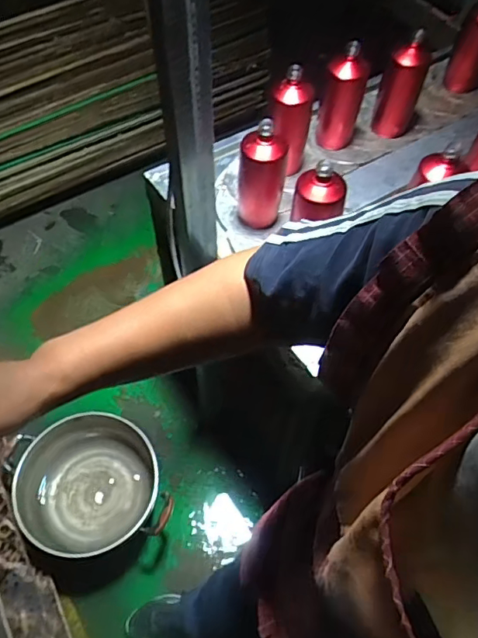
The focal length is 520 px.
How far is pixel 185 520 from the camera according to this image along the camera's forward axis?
131.8 centimetres

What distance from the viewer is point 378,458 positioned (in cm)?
28.8

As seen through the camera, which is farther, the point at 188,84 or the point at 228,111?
the point at 228,111

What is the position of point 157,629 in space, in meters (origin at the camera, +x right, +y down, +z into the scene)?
(-0.180, 0.682, 1.137)

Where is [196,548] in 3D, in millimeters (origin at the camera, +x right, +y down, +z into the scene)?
(-107, 579, 1311)

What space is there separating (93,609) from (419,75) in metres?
1.355

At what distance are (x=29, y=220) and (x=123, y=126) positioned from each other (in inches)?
18.61

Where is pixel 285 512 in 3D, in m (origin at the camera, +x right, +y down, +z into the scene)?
(0.058, 0.243, 0.656)

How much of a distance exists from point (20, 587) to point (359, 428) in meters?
0.932

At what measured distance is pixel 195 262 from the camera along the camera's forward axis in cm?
98.3

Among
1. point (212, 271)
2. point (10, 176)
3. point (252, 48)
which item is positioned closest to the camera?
point (212, 271)

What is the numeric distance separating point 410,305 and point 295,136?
0.836m

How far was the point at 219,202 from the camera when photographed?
1009 mm

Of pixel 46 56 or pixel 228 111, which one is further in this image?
pixel 228 111

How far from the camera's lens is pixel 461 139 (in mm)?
1093

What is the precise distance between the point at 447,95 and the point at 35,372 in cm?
118.0

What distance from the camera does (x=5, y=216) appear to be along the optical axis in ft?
5.859

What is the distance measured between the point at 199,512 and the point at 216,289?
1051mm

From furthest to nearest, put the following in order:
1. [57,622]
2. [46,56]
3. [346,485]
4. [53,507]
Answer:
[46,56]
[53,507]
[57,622]
[346,485]

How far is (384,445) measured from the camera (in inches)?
11.11

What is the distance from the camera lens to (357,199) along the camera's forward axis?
1.018 metres

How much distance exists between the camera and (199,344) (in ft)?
1.389

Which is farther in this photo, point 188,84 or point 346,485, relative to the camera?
point 188,84
